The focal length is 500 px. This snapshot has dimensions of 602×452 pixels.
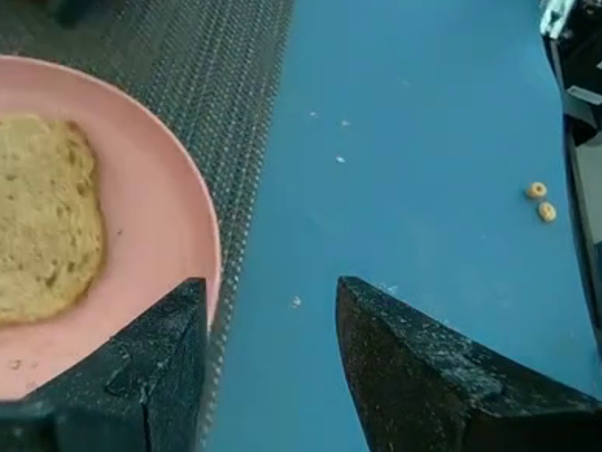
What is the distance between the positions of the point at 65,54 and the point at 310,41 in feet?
0.541

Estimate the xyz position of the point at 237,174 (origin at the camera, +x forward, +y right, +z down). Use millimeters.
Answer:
(278, -36, -29)

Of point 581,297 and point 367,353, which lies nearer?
point 367,353

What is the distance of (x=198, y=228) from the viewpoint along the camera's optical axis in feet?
0.753

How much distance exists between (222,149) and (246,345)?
0.368 feet

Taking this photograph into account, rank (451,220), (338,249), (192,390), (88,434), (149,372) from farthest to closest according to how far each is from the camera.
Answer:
(451,220), (338,249), (192,390), (149,372), (88,434)

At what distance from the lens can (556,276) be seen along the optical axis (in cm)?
32.8

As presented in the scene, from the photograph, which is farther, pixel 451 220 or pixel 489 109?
pixel 489 109

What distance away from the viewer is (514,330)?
0.298 m

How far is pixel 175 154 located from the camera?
9.29 inches

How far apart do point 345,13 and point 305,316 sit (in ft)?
0.792

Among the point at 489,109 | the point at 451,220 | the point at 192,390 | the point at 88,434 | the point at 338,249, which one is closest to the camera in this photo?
the point at 88,434

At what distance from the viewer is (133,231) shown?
0.234m

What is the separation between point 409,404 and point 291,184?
0.720ft

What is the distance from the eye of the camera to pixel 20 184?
0.213 metres

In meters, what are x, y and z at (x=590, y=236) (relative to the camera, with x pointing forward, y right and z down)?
(0.360, 0.189, 0.006)

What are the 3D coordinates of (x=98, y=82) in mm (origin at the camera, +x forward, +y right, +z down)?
(236, -100, -71)

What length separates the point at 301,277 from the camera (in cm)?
26.4

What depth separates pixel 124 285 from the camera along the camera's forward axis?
0.221 m

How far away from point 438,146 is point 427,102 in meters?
0.037

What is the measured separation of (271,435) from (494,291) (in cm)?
15.8

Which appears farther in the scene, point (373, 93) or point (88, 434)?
point (373, 93)

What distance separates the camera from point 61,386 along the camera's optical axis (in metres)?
0.059
